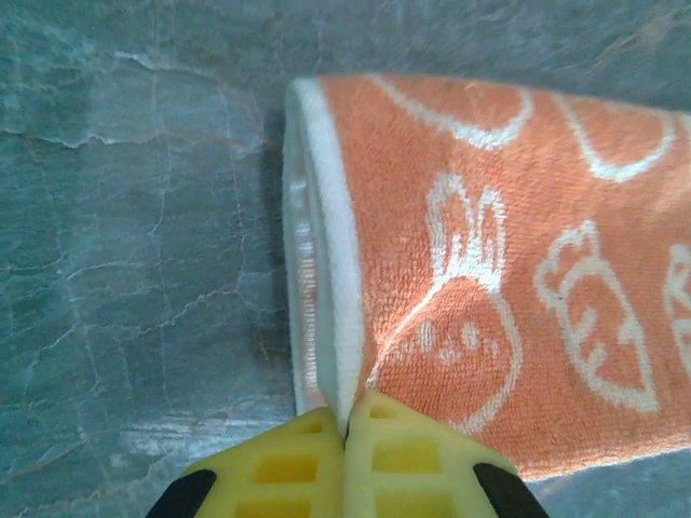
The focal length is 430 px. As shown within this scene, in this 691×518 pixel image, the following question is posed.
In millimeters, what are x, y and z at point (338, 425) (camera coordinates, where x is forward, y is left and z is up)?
(78, 0, -31)

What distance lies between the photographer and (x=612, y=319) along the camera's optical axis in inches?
5.06

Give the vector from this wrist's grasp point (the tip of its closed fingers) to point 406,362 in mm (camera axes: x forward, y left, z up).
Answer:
(14, -16, 9)

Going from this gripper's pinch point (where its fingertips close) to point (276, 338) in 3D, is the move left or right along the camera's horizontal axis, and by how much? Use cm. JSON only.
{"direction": "left", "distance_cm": 2.0}

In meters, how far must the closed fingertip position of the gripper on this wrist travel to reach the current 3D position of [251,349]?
0.042

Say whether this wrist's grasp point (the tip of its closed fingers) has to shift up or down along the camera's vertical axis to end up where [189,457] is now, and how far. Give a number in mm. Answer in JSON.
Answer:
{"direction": "down", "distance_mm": 22}

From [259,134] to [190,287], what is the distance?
4.7cm

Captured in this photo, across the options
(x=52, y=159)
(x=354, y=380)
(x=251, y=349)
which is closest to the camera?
(x=354, y=380)

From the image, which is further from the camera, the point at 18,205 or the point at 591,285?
the point at 591,285

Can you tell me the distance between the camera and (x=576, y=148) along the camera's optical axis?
0.428 feet

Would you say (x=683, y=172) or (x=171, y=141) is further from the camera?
(x=683, y=172)

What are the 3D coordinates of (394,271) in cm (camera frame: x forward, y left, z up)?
(10.1, -1.3, -0.3)

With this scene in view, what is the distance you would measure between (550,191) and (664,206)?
0.048 metres

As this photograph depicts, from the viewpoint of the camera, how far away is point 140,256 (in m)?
0.113

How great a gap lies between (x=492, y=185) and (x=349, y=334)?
6.3cm

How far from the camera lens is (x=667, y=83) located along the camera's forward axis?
0.541 feet

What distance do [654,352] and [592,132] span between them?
0.071m

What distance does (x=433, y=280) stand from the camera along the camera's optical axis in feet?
0.352

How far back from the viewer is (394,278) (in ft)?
0.331

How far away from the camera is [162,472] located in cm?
12.0

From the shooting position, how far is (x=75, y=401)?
4.38 inches

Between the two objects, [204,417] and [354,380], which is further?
[204,417]

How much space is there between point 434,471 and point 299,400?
62 millimetres

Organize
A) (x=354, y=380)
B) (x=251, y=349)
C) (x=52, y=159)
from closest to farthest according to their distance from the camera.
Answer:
(x=354, y=380) → (x=52, y=159) → (x=251, y=349)

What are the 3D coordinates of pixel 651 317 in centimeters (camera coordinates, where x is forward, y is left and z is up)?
(13.2, -9.8, -1.8)

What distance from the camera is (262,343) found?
0.125 m

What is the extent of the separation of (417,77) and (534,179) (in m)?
0.046
